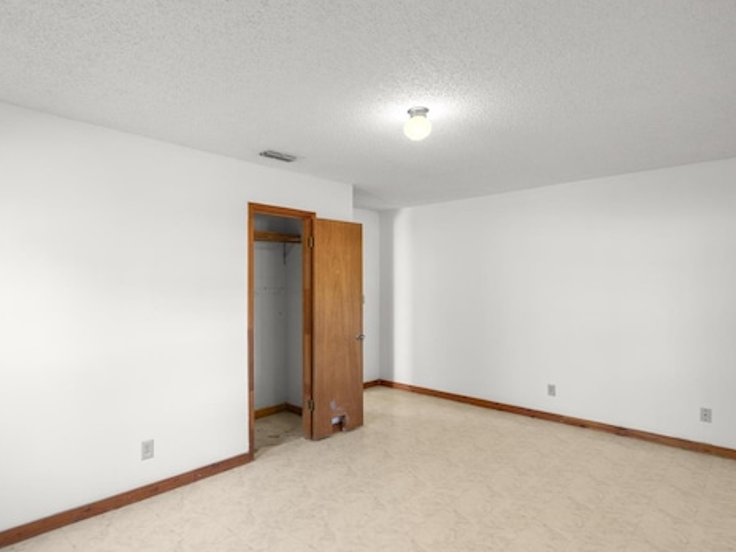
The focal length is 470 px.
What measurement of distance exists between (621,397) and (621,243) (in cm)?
147

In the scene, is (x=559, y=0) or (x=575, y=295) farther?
(x=575, y=295)

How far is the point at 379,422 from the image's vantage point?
4930mm

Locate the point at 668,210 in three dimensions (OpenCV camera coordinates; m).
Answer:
(2.68, -0.60, 4.44)

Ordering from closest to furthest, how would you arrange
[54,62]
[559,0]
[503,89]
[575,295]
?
1. [559,0]
2. [54,62]
3. [503,89]
4. [575,295]

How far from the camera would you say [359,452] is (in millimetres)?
4043

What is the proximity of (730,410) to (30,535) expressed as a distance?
5.18 m

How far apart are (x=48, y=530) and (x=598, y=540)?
3.17 m

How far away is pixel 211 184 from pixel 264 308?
2.00 metres

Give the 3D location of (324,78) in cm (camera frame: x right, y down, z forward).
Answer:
(-22, -98, 230)

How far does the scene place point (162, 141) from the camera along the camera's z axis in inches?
127

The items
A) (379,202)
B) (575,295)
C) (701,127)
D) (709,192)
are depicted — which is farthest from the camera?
(379,202)

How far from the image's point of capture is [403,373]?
21.2 feet

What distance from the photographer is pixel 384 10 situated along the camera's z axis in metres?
1.74

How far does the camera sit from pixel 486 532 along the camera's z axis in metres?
2.82

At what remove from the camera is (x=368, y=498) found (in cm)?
319

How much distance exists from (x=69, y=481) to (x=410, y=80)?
3.03 m

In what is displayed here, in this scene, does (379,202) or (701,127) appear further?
(379,202)

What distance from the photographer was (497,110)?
2.82 meters

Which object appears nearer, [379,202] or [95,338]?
[95,338]

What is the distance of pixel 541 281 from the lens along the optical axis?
5.22 metres

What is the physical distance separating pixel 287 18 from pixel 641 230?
4051 mm

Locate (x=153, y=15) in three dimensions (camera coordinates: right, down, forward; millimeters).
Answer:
(-821, -992, 1702)
